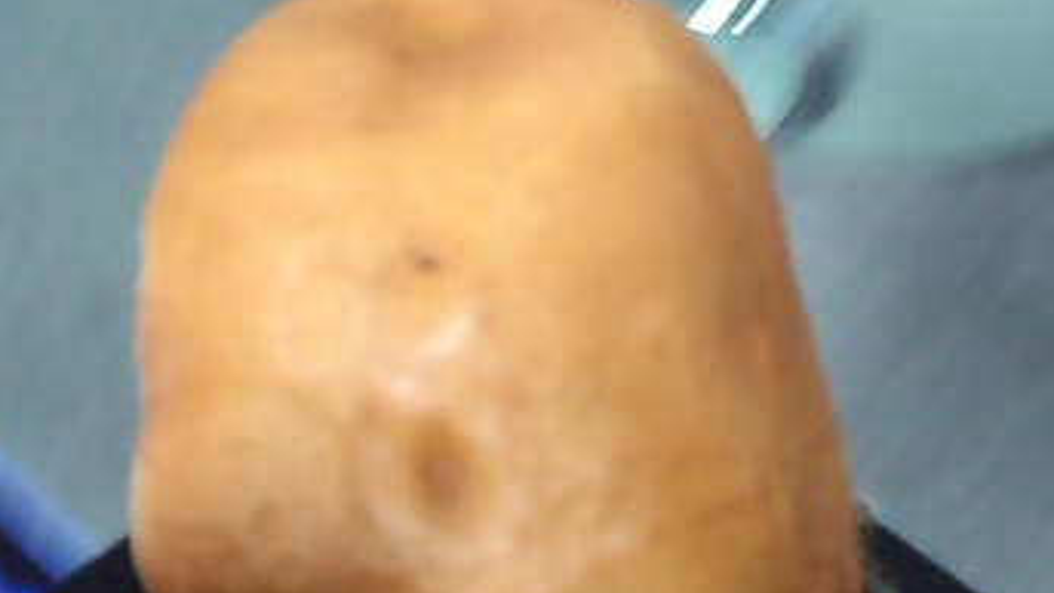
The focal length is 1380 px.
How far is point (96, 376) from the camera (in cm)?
34.2
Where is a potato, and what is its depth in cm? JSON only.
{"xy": [496, 548], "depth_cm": 8.4}
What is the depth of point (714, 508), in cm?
8.8
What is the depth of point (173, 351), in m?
0.093
